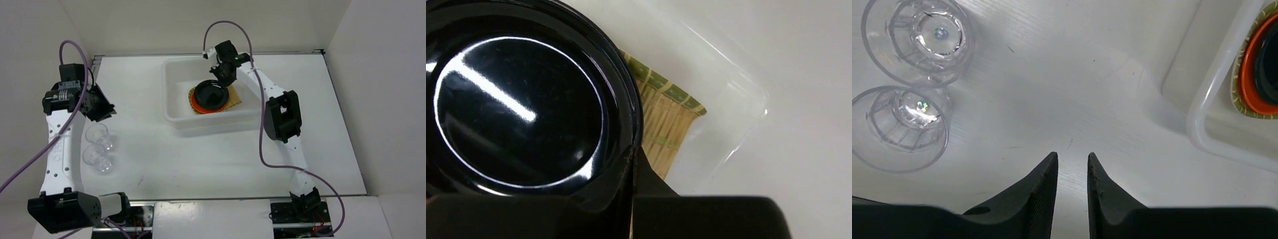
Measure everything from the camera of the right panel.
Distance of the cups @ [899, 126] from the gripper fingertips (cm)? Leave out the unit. 26.9
